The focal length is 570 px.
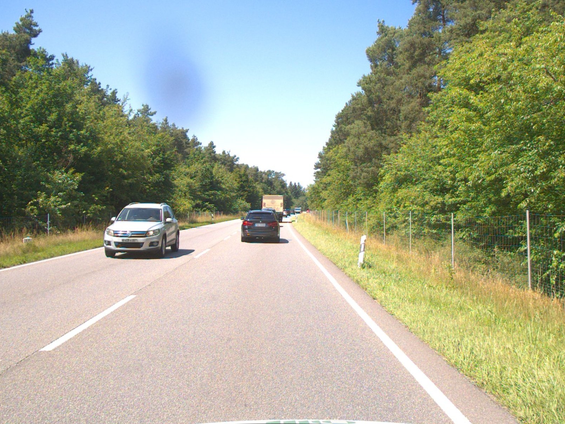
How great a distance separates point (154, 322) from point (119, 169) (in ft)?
111

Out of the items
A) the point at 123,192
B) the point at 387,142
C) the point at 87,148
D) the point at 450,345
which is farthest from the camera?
the point at 387,142

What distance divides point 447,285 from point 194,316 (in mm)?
5845

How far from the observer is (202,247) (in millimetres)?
23019

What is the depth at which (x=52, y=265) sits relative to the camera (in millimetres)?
15007

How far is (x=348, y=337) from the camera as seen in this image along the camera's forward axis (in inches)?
275

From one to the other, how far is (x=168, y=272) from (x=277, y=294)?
171 inches

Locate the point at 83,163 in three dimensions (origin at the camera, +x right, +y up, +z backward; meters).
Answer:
(-12.70, 2.94, -36.44)

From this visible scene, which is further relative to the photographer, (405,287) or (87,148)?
(87,148)

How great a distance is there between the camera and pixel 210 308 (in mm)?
8865

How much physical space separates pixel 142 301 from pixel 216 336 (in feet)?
9.33

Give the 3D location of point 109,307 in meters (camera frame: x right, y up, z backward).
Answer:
(-2.67, -1.40, -8.81)

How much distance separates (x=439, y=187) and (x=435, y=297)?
19.3 m

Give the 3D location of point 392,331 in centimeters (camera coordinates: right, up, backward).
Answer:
(141, -146, -729)

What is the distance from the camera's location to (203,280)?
485 inches

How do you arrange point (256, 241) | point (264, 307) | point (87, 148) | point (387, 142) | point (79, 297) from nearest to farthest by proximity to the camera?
point (264, 307)
point (79, 297)
point (256, 241)
point (87, 148)
point (387, 142)

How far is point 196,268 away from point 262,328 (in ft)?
25.1

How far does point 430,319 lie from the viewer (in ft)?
24.5

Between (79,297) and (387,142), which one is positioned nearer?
(79,297)

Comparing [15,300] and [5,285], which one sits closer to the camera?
[15,300]

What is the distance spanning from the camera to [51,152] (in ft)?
120

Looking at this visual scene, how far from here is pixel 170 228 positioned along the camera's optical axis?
62.5 feet

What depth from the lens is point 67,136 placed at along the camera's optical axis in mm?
35515
